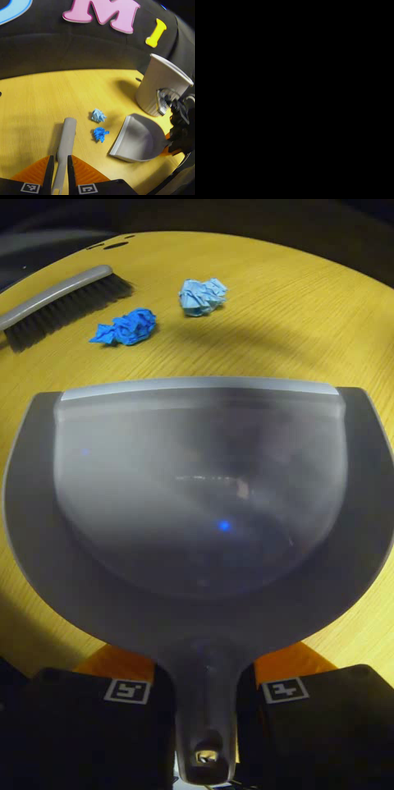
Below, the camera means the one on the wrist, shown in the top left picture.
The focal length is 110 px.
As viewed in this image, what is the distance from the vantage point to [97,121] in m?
0.37

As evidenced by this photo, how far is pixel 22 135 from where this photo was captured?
23.4 cm

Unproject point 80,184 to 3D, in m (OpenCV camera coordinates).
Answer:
(-0.006, 0.085, 0.065)

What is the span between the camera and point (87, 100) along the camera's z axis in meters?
0.43

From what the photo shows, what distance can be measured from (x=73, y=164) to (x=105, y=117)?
0.961ft

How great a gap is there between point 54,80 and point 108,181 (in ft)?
1.60

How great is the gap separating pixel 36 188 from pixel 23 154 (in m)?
0.23

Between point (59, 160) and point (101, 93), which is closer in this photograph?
point (59, 160)

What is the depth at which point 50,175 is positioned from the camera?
2.88 inches

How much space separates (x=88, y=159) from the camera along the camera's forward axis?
0.26 m

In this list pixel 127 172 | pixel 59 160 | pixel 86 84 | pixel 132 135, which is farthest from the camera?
pixel 86 84

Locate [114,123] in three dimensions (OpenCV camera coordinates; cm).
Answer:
(6.8, 10.4, 38.9)

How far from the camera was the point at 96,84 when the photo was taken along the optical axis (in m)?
0.54

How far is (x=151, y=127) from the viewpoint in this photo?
1.271 feet

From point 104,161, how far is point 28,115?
0.960 ft

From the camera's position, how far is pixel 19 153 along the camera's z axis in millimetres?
195

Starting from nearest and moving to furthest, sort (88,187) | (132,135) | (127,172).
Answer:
(88,187) < (127,172) < (132,135)

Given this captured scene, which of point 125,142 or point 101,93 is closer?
point 125,142

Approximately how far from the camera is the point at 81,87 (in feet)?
1.58

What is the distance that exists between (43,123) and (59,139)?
78mm

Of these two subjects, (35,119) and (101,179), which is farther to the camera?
(35,119)

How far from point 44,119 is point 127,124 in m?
0.30

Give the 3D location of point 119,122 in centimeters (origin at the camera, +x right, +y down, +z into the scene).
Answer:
(9.0, 10.5, 39.9)
